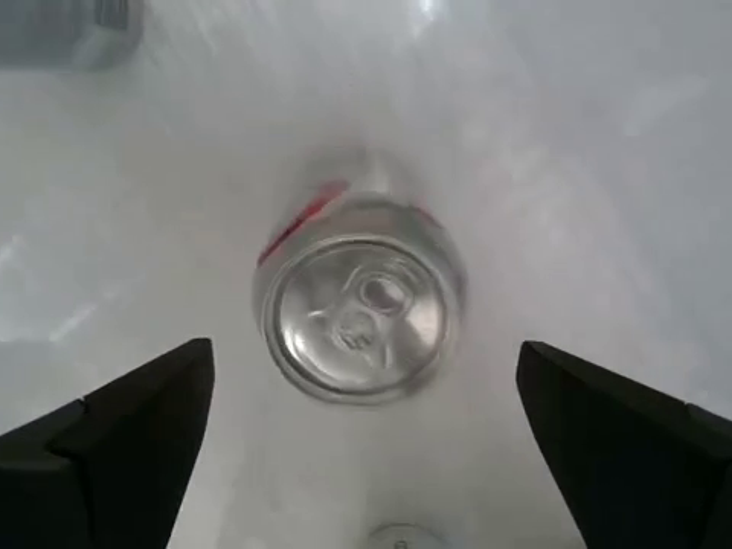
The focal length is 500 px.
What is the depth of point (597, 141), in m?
0.237
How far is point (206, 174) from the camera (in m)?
0.251
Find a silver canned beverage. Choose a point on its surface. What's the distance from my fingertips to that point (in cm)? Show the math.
Where the fingertips would meet: pixel (374, 360), depth ≈ 10.9 cm
Silver canned beverage: pixel (359, 282), depth ≈ 26.5 cm
Ahead = object depth − fingertip depth = 26.5 − 10.9 = 15.6 cm
Right of the fingertips ≈ 0.7 cm
Down from the fingertips ≈ -1.5 cm
Total distance = √(ahead² + right² + down²) = √(15.6² + 0.7² + (-1.5)²) = 15.7 cm
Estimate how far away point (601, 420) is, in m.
0.080
